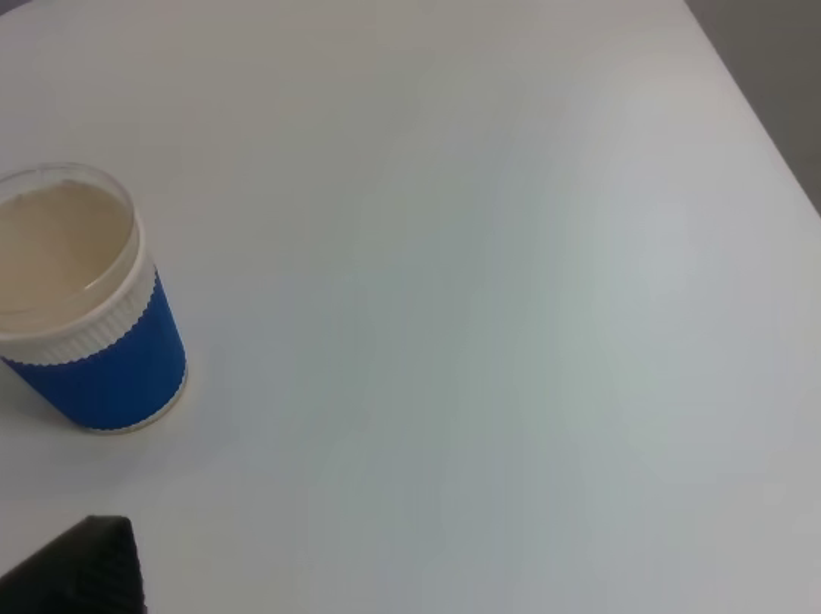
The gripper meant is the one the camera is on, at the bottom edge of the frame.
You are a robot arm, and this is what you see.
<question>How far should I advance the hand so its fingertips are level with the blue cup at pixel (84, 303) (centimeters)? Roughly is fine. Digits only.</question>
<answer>22</answer>
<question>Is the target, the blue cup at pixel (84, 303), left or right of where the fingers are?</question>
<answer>left</answer>
